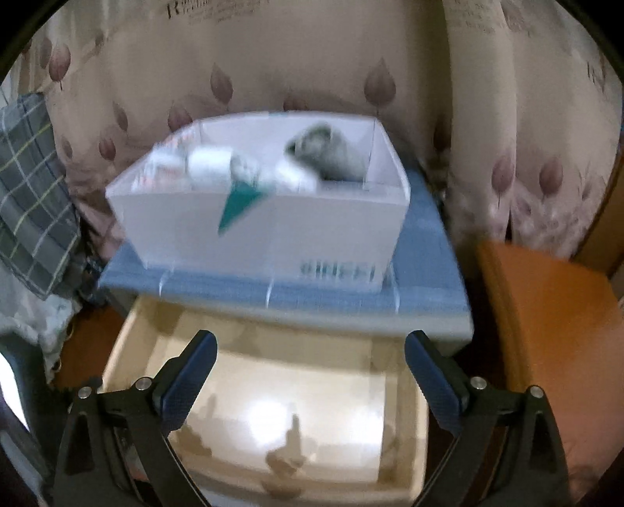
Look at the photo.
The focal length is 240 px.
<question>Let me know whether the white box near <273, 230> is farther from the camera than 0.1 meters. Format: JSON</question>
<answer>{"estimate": true}</answer>
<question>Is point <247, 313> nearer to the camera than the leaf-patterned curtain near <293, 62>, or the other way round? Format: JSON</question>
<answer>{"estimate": "point <247, 313>"}</answer>
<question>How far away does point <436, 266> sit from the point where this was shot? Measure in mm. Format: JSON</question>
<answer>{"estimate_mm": 259}</answer>
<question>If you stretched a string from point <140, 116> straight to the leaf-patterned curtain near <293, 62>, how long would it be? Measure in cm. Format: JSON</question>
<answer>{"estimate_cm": 37}</answer>
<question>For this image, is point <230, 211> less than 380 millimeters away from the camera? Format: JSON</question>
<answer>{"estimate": true}</answer>
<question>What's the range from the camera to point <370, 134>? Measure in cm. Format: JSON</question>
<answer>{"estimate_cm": 32}</answer>
